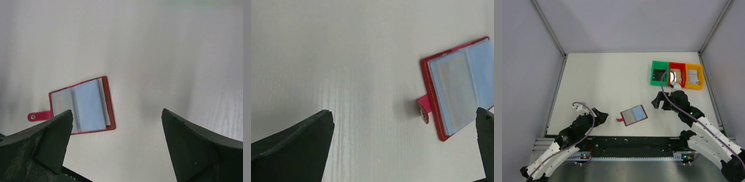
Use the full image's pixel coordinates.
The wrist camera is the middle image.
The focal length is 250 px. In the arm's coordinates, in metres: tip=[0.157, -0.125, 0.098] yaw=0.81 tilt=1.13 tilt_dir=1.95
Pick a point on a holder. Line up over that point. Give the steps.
Holder: at (428, 89)
Going straight down, the gripper lands at: (338, 112)
Offset right in the image ≈ 0.110 m
Offset up in the image ≈ 0.025 m
Image right, in the arm's axes = (cos(yaw), sin(yaw)) = (cos(0.81), sin(0.81)) = (0.689, 0.724)
Image up, in the arm's axes = (-sin(yaw), cos(yaw)) = (-0.724, 0.689)
Move = offset right * image right + offset up * image up = 0.110 * (0.689, 0.724) + 0.025 * (-0.724, 0.689) = (0.058, 0.097) m
Target = tip + move = (0.157, -0.125) + (0.058, 0.097) = (0.215, -0.028) m
Length of the move = sqrt(0.058^2 + 0.097^2) = 0.113 m
Lined up before the move (within 0.02 m)? 0.113 >= 0.02, so no
